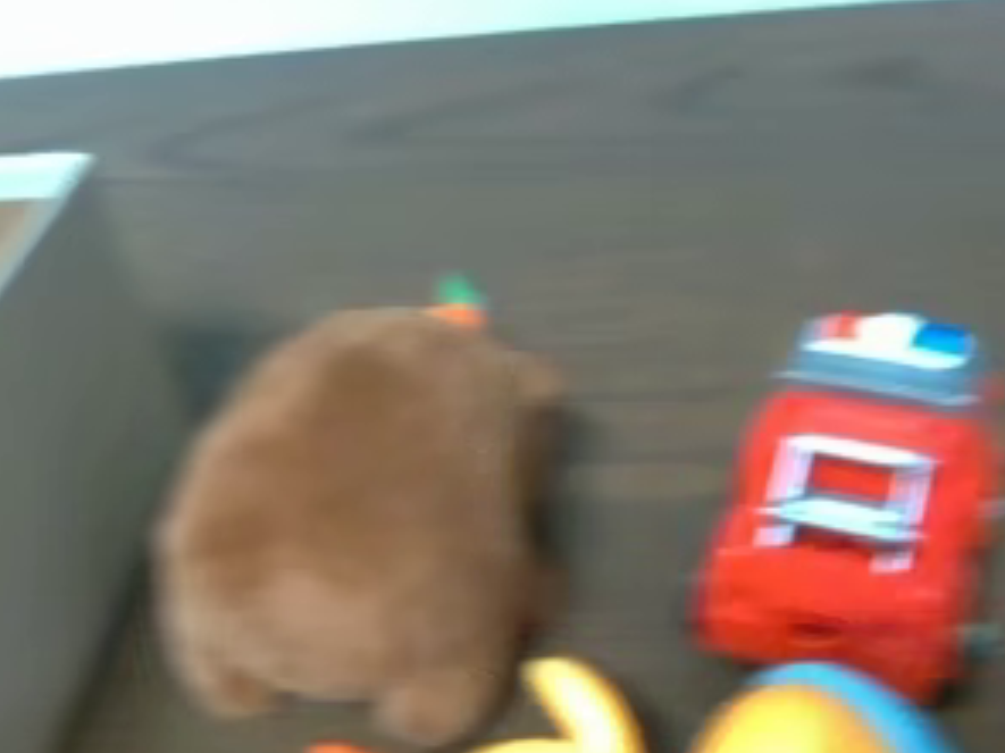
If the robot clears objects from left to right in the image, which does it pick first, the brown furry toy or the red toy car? the brown furry toy
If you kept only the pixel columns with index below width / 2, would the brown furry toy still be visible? yes
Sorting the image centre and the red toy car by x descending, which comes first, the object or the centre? the object
